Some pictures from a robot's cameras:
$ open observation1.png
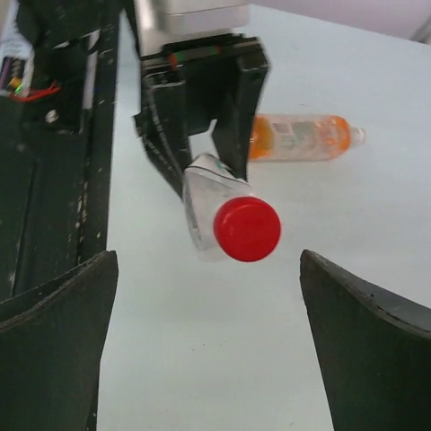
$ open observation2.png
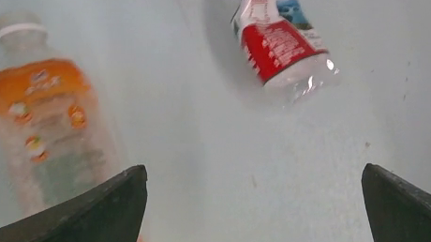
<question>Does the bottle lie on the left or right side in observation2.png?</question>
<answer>left</answer>
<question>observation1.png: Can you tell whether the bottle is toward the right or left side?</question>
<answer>right</answer>
